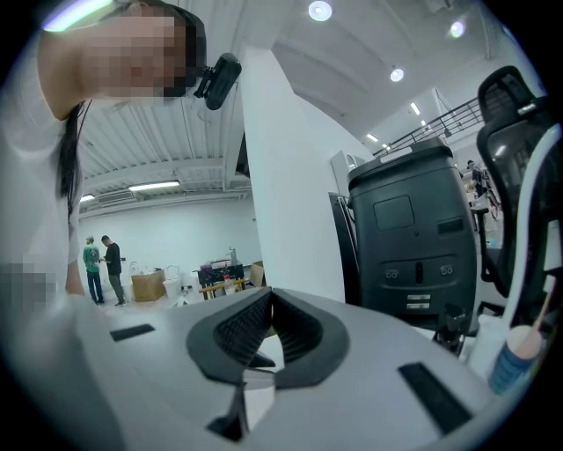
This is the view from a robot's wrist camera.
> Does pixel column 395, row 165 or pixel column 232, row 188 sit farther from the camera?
pixel column 232, row 188
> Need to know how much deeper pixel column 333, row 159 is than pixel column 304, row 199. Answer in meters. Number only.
1.33
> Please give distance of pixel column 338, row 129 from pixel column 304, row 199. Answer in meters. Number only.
2.66
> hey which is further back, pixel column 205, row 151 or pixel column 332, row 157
pixel column 205, row 151
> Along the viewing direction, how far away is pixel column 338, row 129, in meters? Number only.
2.10
